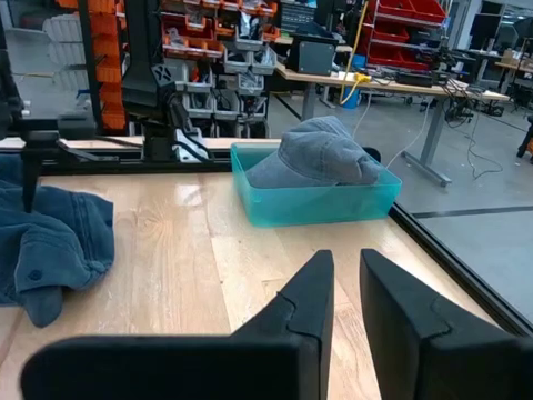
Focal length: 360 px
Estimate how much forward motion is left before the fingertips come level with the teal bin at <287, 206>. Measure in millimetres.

394 millimetres

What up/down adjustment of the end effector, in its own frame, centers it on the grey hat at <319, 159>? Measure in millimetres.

69 millimetres down

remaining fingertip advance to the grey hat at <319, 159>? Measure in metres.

0.413 metres

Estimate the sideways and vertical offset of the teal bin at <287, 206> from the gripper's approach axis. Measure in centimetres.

4.4 centimetres to the left, 13.4 centimetres down

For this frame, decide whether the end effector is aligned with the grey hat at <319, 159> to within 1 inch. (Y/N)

N

